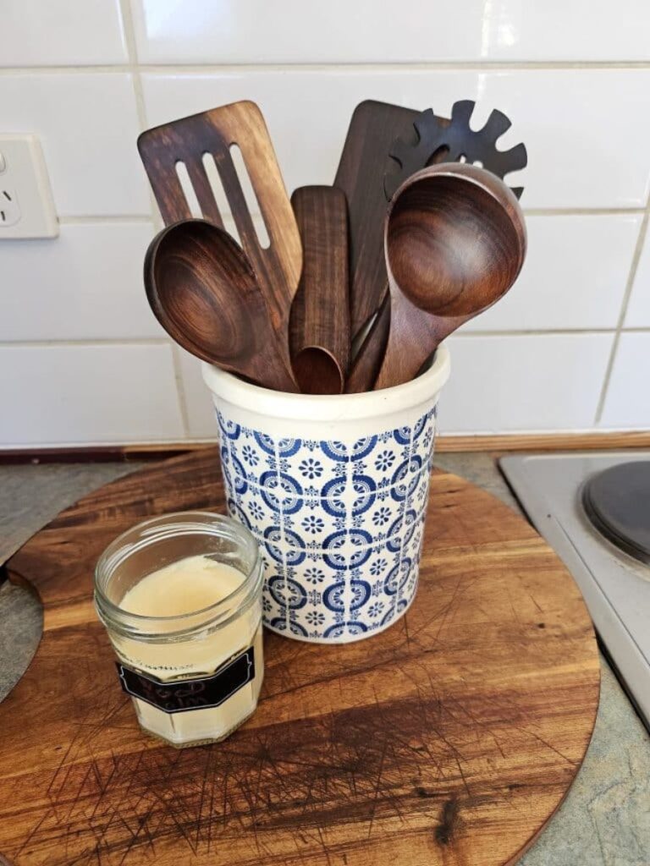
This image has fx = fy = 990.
Range to the blue and white patterned crock located at column 330, row 496 in inches? Answer in a sentence.
The blue and white patterned crock located at column 330, row 496 sits about 23.2 inches away.
Distance of the flat wooden spatula located at column 368, row 199 from the lens in inches? Tell me briefly.
26.1 inches, roughly.
Range to the wooden ladle located at column 445, row 258 in inches? Tell me briefly.
Maybe 22.4 inches.
Tell me the distance from the viewpoint to the glass jar located at column 191, row 644. Give it in inches. Tell me briefly.
21.8 inches or so.
So how far away from us is the spot at column 204, row 710 in this picture in inches? Tell me briefly.
22.6 inches or so.
